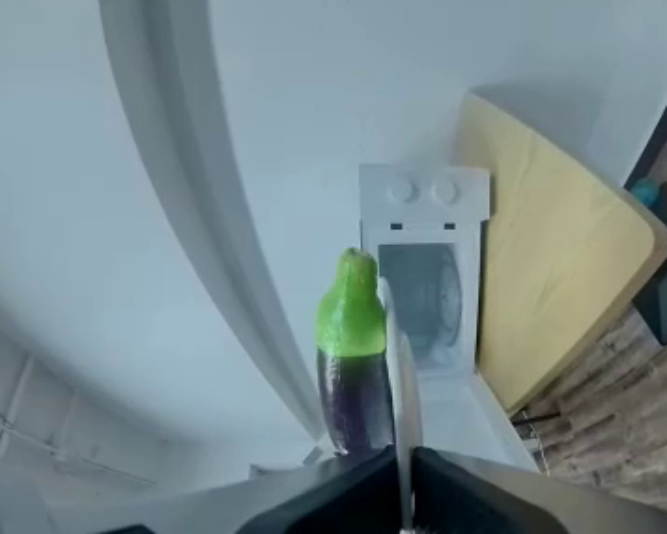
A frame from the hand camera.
Looking through the camera, the point at (546, 350) is about 31.3 cm away.
Between the point at (546, 350) and the point at (445, 81), the distance is 62.9 cm.
The distance from the camera to the point at (408, 88) comes out to 61.0 cm.
Looking through the camera, the point at (445, 81) is about 58.3 cm away.
